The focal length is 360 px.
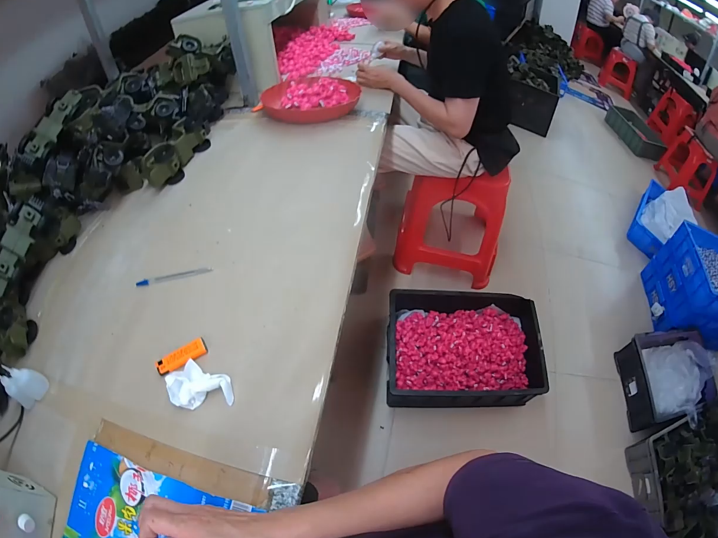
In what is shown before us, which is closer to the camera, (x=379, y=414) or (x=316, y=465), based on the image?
(x=316, y=465)

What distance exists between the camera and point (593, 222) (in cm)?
181.2

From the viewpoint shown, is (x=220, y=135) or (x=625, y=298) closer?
(x=220, y=135)

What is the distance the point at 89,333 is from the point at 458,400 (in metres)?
1.015

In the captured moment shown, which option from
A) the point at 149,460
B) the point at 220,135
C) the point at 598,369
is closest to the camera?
the point at 149,460

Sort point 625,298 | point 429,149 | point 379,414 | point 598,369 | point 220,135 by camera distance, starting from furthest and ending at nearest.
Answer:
point 625,298
point 598,369
point 379,414
point 429,149
point 220,135

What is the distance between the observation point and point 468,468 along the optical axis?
31.3 cm

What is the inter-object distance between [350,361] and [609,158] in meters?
2.846

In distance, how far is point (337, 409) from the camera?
112.8 centimetres

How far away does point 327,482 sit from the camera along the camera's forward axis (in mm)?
952

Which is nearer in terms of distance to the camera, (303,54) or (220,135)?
(220,135)

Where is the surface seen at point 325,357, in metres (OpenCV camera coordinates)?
(-0.045, 0.119, 0.479)

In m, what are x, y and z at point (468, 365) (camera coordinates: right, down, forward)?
(0.365, 0.310, 1.135)

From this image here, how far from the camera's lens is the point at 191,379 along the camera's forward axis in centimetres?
43.0

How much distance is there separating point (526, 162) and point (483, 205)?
1.457 m

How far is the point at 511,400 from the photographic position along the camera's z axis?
1.084 metres

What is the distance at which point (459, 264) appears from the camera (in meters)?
1.351

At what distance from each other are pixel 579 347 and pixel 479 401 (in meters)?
0.621

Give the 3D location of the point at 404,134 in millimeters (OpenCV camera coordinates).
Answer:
(133, -386, 988)

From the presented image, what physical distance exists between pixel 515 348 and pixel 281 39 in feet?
4.493

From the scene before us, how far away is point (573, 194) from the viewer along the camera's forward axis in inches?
81.49

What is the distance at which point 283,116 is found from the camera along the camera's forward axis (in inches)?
32.24

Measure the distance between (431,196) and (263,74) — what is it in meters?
0.630
